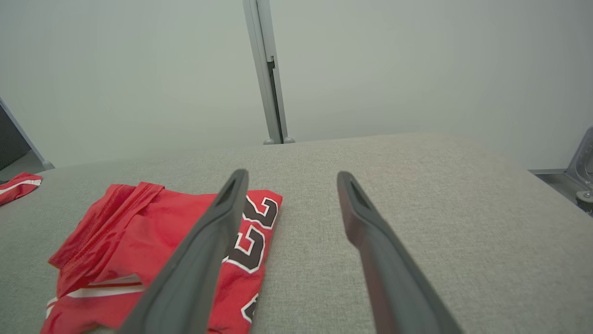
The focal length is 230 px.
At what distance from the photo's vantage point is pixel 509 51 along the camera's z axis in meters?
0.580

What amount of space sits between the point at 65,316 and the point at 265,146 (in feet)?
1.186

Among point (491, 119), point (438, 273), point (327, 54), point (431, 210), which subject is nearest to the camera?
point (438, 273)

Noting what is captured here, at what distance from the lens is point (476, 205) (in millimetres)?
266

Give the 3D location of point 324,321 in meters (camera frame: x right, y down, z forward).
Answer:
(0.025, 0.129, 0.182)

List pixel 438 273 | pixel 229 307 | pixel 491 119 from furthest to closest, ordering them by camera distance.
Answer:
pixel 491 119 > pixel 438 273 > pixel 229 307

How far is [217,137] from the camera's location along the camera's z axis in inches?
30.97

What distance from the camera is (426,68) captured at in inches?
24.57

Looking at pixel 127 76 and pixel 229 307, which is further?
pixel 127 76

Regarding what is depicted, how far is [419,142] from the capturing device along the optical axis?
415 millimetres

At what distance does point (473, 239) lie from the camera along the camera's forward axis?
22.8 cm

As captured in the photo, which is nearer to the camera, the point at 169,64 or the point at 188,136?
the point at 169,64

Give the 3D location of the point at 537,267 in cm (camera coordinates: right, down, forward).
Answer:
(22.7, 9.7, 19.6)

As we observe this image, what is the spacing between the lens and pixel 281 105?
71.5 cm

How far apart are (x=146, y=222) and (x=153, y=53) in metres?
0.630

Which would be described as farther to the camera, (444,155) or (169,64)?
(169,64)

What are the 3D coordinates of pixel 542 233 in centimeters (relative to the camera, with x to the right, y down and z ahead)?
(26.5, 7.5, 22.6)

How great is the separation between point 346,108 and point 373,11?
10.18 inches

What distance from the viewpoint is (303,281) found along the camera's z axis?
0.688 ft

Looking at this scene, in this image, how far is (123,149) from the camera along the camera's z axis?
0.846m

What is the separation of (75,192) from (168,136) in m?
0.434

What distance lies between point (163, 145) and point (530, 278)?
0.956 m

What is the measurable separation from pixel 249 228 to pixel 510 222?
0.287 meters
